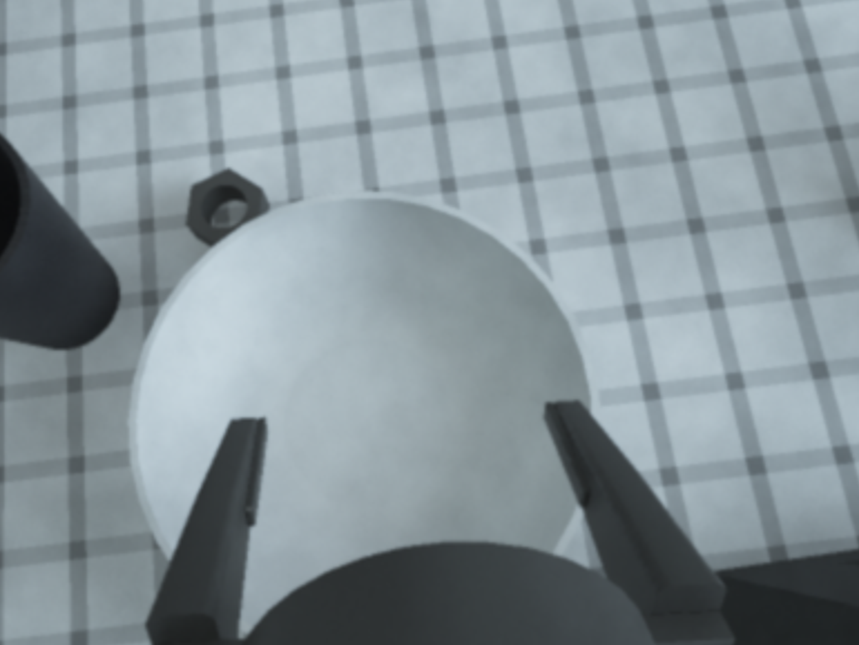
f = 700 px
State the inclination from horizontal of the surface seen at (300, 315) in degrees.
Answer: 28 deg
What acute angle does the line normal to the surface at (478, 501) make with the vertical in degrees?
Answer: 30 deg
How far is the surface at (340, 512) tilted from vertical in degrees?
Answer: 88 deg
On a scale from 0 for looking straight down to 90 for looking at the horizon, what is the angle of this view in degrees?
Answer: 15 deg
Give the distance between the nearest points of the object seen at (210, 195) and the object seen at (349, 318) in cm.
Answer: 1.8 cm
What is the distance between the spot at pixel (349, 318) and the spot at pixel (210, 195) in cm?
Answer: 8.3 cm
